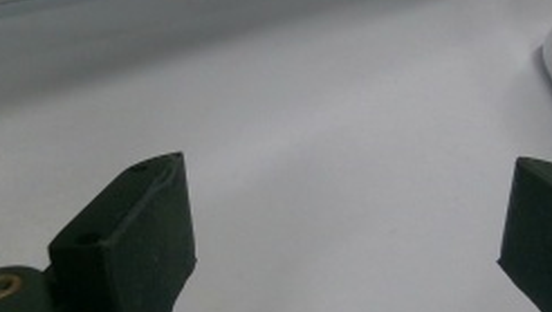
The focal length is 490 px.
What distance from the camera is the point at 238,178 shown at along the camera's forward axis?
0.185 meters

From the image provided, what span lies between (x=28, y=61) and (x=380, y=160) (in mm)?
140

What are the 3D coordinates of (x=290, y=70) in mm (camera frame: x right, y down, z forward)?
(7, -37, 218)

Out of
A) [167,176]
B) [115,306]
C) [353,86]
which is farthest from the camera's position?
[353,86]

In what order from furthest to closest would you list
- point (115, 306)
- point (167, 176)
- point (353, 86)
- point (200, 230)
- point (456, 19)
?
1. point (456, 19)
2. point (353, 86)
3. point (200, 230)
4. point (167, 176)
5. point (115, 306)

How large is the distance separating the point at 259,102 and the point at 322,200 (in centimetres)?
4.9

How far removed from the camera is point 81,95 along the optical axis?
0.187 m

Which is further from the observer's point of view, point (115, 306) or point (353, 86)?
point (353, 86)

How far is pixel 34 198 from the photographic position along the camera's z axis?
16.4 cm

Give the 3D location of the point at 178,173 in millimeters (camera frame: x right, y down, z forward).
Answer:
(-20, 4, 102)

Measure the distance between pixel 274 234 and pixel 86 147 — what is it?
0.239 feet

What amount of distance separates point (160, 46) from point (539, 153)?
184 mm

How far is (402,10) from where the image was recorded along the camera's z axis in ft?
0.845

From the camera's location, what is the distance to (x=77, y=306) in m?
0.075

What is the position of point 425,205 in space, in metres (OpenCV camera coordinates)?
(0.063, 0.021, 0.199)

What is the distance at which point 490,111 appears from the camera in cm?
23.8

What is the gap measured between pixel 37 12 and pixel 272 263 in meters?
0.132

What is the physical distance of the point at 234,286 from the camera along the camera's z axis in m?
0.164

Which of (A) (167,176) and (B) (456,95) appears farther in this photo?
(B) (456,95)

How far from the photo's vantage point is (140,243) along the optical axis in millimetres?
83

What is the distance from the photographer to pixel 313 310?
6.52 inches

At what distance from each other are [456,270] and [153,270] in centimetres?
13.9
